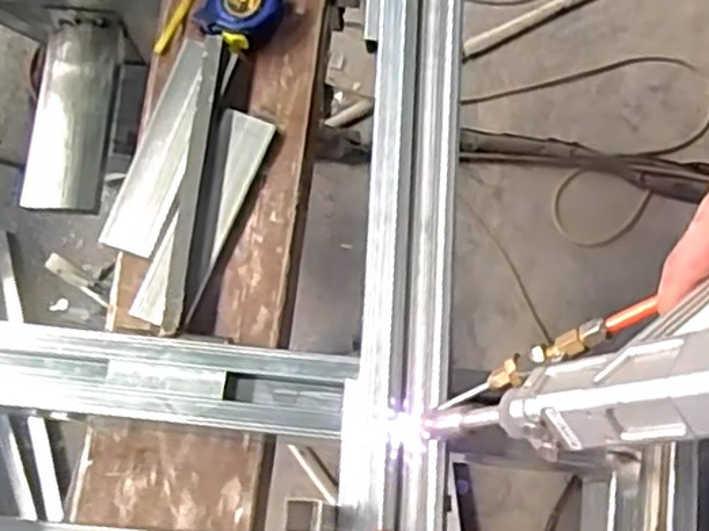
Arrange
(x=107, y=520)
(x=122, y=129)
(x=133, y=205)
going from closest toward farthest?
1. (x=107, y=520)
2. (x=133, y=205)
3. (x=122, y=129)

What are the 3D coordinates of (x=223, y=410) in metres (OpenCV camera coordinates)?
(-0.090, 0.101, 0.553)

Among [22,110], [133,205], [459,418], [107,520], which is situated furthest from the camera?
[22,110]

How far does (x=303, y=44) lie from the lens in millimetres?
743

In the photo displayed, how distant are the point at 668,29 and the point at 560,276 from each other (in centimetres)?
50.7

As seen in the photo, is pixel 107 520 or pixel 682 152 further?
pixel 682 152

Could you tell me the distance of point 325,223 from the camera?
4.658 feet

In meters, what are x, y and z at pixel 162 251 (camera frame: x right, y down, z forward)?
(-0.159, -0.010, 0.684)

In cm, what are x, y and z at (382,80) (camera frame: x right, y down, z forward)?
(2.0, -12.8, 57.7)

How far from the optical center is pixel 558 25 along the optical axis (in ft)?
4.810

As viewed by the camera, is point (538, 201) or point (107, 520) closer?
point (107, 520)

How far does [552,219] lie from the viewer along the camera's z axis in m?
1.334

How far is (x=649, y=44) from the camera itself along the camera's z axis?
1.437 meters

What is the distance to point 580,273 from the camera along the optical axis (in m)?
1.310

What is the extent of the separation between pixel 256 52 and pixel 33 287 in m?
0.862

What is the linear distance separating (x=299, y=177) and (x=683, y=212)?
33.03 inches

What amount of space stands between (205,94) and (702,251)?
18.45 inches

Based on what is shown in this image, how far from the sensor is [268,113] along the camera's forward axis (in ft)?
2.374

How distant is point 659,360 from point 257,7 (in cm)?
51.1

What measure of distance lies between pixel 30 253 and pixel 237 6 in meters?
0.875

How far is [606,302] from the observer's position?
1.301 m

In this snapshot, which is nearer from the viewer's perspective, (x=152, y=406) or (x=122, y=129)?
(x=152, y=406)

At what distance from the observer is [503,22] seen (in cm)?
147.2
